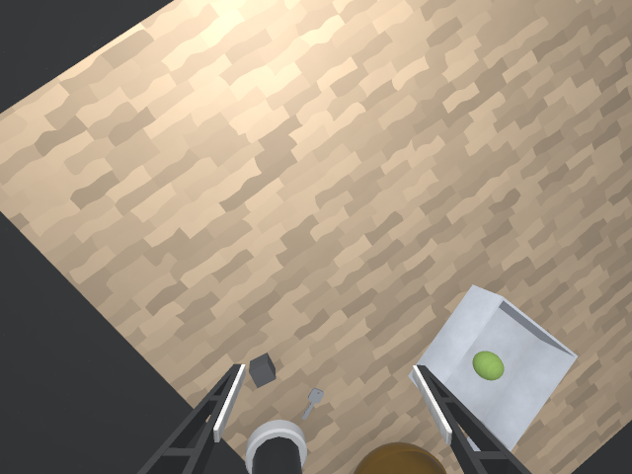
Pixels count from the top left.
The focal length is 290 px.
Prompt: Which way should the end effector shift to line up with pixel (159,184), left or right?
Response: left

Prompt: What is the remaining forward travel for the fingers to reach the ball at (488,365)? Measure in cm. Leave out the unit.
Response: 27

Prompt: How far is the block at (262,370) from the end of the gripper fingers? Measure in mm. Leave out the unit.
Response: 278

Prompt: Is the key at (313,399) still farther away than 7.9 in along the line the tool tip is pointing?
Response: yes

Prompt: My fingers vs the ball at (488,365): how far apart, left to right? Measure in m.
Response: 0.25 to the right

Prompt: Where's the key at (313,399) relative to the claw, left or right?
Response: left

